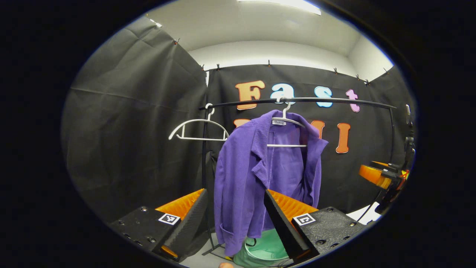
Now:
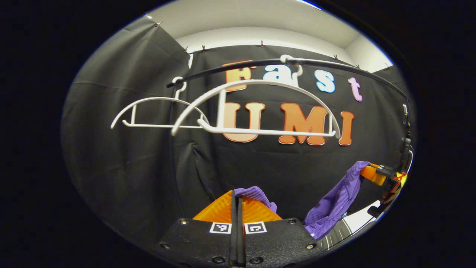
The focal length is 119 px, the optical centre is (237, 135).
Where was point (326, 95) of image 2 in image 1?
[324, 110]
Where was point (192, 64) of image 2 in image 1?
[208, 82]
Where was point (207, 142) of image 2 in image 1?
hidden
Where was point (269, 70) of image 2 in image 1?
[275, 90]
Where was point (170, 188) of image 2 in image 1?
[191, 188]
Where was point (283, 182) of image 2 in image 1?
hidden
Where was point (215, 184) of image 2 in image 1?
hidden
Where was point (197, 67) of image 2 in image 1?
[214, 85]
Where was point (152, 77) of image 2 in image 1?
[179, 96]
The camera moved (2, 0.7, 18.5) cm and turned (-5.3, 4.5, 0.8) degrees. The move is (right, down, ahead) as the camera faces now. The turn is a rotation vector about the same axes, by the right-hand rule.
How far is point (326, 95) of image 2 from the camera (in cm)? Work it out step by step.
In image 1: (324, 110)
Lens distortion: too large to triangulate
Estimated depth ≈ 65.8 cm
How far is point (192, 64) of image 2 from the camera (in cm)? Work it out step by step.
In image 1: (208, 82)
Lens distortion: too large to triangulate
Estimated depth ≈ 88.9 cm
